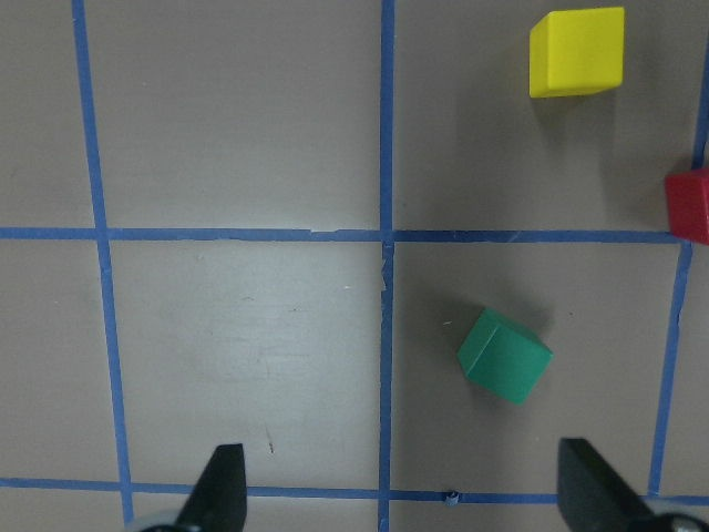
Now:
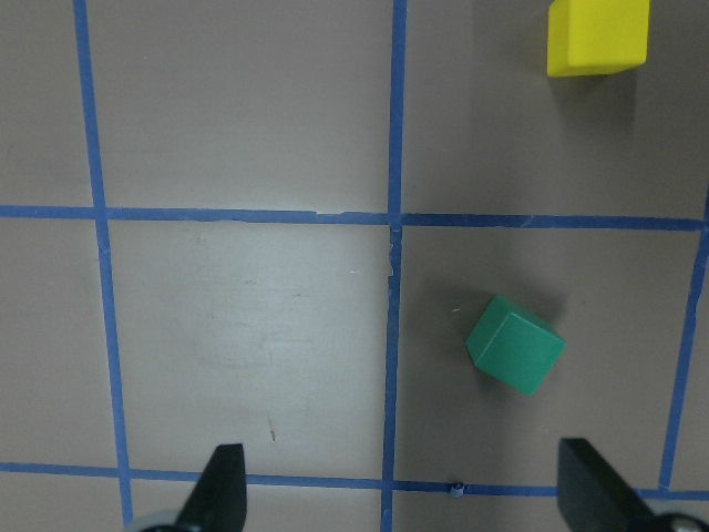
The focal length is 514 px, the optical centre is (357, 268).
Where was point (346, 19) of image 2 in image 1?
[336, 46]
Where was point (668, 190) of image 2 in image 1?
[648, 204]
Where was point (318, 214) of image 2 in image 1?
[312, 232]
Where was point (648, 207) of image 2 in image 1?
[630, 221]
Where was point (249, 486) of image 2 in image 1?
[249, 495]
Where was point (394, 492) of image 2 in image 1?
[391, 502]
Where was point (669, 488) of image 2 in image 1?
[659, 493]
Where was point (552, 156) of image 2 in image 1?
[536, 174]
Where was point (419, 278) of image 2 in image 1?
[411, 292]
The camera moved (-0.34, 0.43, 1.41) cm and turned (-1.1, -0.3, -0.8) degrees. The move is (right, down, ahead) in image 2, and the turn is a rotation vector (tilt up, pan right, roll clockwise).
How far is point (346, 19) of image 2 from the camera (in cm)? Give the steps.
Match in image 1: (336, 46)
Lens distortion: small
Without the rotation = (336, 46) rotated by (1.1, 0.3, 0.8) degrees = (342, 34)
Shift in y = 34 - 19 = 15 px
Pixels from centre = 34 - 268 = -234 px
Depth = (focal length · move down - pixels from centre · move ahead) / shift = (514 · 0.43 - (-234) · 1.41) / 15 = (221.02 - (-329.94)) / 15 = 550.96 / 15 = 36.7 cm
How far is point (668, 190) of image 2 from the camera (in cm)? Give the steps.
Match in image 1: (648, 204)
Lens distortion: small
Without the rotation = (648, 204) rotated by (1.1, 0.3, 0.8) degrees = (653, 198)
Shift in x = 653 - 668 = -15 px
Pixels from centre = 653 - 357 = 296 px
Depth = (focal length · move right - pixels from centre · move ahead) / shift = (514 · (-0.34) - 296 · 1.41) / (-15) = (-174.76 - 417.36) / (-15) = -592.12 / (-15) = 39.5 cm
